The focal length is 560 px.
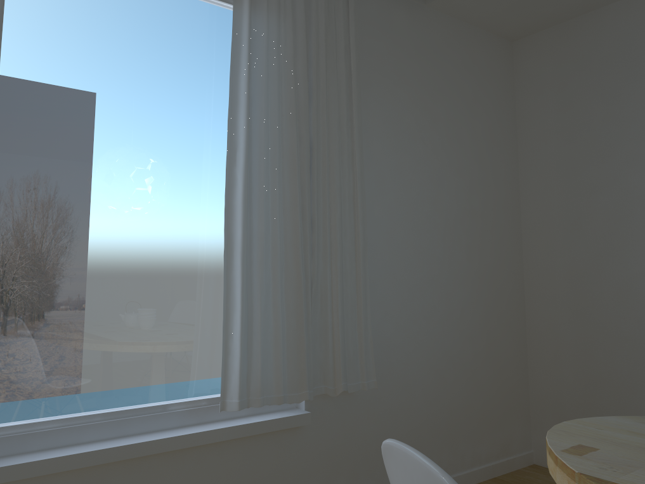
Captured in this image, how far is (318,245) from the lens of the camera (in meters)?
2.55

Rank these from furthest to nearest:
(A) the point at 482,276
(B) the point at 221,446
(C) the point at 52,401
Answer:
(A) the point at 482,276 → (B) the point at 221,446 → (C) the point at 52,401

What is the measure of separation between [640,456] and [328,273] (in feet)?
4.84

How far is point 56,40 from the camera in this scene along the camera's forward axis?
2069mm

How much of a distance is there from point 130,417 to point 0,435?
0.43 m

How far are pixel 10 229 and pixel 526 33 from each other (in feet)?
10.4

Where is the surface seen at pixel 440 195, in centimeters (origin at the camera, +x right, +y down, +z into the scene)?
(67, -26, 317)

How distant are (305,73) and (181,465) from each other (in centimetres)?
172

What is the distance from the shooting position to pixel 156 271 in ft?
7.42

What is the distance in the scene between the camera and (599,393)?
3203 mm

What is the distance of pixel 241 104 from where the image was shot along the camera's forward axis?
7.77ft

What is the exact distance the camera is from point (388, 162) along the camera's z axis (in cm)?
294

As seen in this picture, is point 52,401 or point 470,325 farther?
point 470,325

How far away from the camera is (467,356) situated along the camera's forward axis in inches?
127

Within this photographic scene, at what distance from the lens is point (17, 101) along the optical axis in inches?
78.1

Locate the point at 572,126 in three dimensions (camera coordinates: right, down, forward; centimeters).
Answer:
(151, -70, 335)

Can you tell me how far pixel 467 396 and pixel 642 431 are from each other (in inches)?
68.3

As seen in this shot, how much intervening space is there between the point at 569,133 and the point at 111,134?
262cm

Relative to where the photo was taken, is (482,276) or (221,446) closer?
(221,446)

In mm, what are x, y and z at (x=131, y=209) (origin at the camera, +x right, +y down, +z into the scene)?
(-754, -131, 2213)

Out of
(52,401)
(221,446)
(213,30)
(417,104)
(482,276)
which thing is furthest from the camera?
(482,276)

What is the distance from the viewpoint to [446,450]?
10.1 ft

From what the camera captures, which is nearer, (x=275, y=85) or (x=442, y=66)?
(x=275, y=85)
